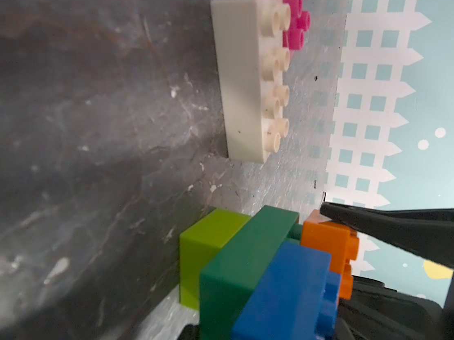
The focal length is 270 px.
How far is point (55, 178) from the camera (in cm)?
5.9
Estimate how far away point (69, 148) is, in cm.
6.1
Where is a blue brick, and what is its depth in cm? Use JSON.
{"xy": [283, 329], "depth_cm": 7.8}
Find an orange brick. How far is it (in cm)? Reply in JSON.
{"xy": [327, 237], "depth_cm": 13.1}
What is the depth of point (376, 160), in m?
0.625
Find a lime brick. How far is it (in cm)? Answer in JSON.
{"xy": [204, 238], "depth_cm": 10.9}
